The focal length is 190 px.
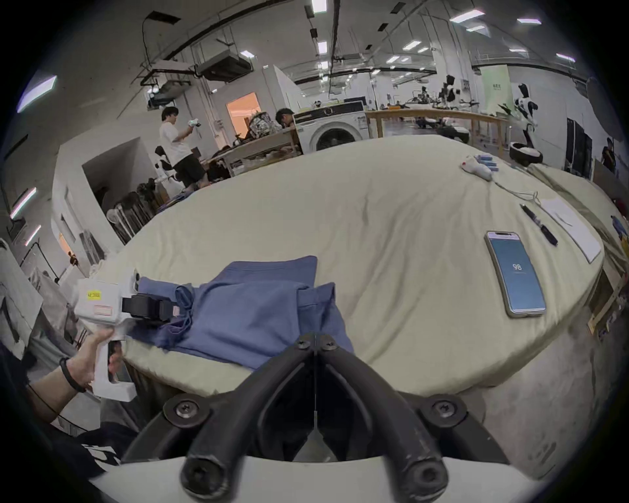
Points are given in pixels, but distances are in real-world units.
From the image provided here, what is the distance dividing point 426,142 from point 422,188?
0.63 m

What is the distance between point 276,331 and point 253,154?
75.58 inches

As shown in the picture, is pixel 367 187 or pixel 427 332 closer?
pixel 427 332

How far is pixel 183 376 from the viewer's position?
17.7 cm

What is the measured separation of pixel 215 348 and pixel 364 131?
1695 millimetres

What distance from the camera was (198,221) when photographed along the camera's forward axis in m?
0.60

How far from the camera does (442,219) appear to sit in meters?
0.29

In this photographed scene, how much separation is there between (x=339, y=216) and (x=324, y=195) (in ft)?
0.41

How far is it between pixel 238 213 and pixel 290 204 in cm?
17.8

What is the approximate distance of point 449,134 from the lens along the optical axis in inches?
106.06

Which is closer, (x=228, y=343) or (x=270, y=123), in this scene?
(x=228, y=343)

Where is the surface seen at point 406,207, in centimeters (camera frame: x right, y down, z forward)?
(18.7, -9.1, 34.2)

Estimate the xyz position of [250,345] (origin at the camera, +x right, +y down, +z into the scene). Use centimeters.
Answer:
(-7.6, 11.0, 19.3)

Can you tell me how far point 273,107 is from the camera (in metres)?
4.82

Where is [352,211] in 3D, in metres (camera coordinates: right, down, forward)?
(0.080, -0.085, 0.377)

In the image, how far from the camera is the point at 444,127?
2.67 m

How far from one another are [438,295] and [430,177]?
0.38 meters

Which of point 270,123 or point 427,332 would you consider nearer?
point 427,332

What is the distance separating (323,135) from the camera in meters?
1.38

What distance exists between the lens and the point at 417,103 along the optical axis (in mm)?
1319

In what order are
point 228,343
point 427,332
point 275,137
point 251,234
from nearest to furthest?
point 427,332 → point 228,343 → point 251,234 → point 275,137

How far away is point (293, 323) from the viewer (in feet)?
0.67

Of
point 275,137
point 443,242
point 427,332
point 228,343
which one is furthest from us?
point 275,137
